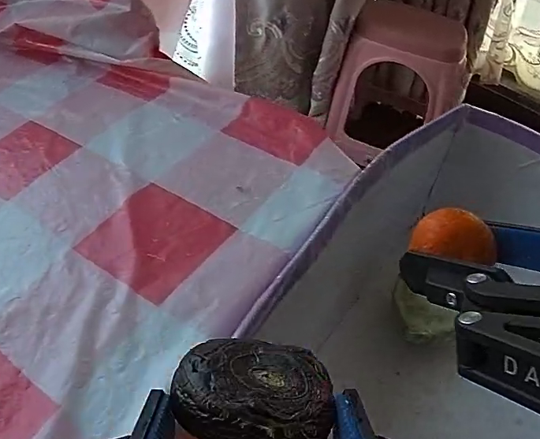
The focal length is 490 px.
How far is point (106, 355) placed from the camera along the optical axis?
0.17m

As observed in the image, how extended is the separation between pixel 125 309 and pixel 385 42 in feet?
3.39

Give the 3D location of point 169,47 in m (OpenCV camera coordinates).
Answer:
(-0.086, -0.152, 0.400)

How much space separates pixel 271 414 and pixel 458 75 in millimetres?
1124

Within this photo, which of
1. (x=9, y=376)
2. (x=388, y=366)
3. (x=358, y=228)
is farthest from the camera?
(x=388, y=366)

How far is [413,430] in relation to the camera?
0.27m

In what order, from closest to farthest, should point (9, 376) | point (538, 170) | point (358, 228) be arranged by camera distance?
point (9, 376)
point (358, 228)
point (538, 170)

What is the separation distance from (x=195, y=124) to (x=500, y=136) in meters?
0.22

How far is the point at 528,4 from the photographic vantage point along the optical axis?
1.43 m

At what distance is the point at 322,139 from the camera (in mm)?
277

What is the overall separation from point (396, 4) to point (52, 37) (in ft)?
3.52

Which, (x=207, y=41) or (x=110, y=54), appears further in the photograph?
(x=207, y=41)

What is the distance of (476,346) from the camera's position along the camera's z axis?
0.400 ft

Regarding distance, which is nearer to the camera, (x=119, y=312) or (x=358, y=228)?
(x=119, y=312)

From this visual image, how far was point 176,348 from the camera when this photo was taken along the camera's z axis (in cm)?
17.8

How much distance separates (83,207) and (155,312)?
7.5 centimetres

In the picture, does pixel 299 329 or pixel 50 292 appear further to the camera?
pixel 299 329

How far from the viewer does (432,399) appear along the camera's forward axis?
0.29 metres

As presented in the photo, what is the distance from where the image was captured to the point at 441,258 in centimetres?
17.9

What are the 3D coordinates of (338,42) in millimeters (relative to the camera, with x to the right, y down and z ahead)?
(161, -419, 1089)

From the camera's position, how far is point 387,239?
1.152 ft

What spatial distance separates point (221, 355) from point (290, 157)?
166 millimetres

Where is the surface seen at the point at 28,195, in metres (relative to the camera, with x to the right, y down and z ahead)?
(-0.125, -0.015, 0.233)
